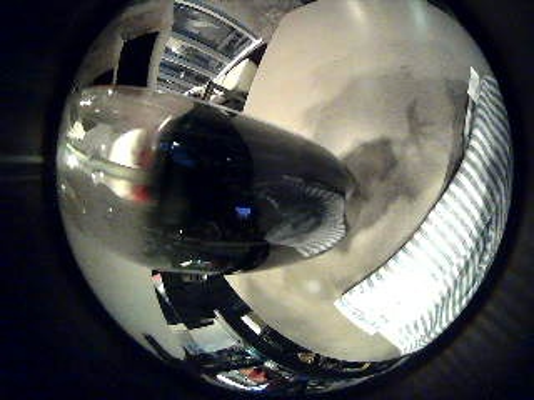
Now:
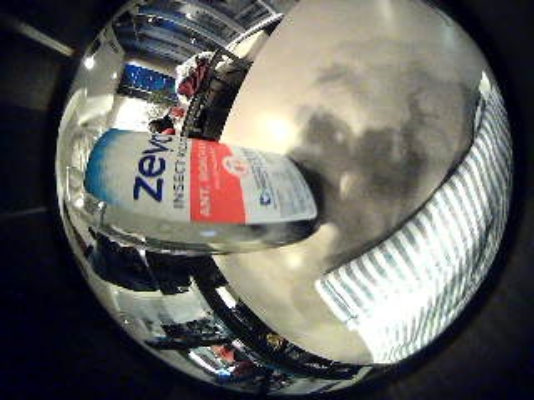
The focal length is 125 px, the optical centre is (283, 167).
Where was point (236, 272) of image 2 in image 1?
[260, 302]
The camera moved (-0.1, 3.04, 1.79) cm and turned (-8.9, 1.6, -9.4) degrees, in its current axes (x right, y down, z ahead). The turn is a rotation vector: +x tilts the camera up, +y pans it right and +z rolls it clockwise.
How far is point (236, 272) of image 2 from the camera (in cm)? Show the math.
In image 1: (260, 302)
Lens distortion: too large to triangulate
Depth by eye ~ 20.0 cm
